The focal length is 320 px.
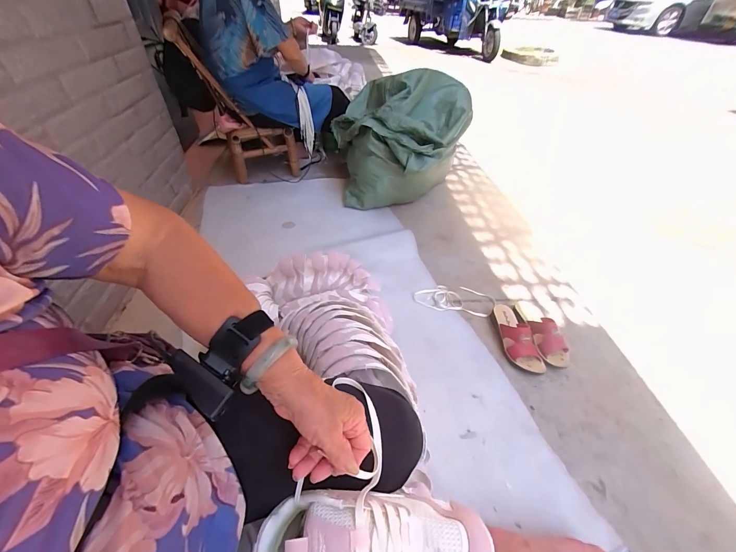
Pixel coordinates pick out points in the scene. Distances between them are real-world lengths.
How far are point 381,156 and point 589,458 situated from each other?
1.11m

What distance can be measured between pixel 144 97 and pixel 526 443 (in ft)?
4.72

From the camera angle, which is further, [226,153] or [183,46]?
[226,153]

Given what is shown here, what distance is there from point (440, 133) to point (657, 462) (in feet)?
4.12

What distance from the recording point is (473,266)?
1145 mm

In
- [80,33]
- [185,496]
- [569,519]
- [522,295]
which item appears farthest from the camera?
[522,295]

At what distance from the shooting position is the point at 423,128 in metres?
1.22

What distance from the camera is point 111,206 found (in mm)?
243

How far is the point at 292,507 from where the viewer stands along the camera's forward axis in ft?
1.11

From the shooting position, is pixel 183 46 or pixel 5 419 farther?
pixel 183 46

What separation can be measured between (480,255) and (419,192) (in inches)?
14.46

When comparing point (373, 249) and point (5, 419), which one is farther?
point (373, 249)

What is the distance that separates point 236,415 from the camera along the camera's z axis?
349 mm

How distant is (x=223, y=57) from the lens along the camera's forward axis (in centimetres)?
111.4

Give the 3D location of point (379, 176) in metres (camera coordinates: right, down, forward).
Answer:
(0.044, -0.391, 1.246)

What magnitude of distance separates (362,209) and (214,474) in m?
1.15

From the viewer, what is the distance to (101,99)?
849 millimetres

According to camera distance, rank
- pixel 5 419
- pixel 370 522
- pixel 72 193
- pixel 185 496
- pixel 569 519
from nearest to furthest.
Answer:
pixel 5 419 < pixel 72 193 < pixel 185 496 < pixel 370 522 < pixel 569 519

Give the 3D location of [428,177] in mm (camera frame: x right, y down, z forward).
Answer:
(256, -415, 1334)

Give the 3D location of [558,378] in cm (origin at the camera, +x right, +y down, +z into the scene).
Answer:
(52.0, 27.9, 86.2)

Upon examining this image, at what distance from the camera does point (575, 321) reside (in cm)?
102.9

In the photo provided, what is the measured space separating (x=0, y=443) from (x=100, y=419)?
5.0 centimetres

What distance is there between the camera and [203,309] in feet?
0.94
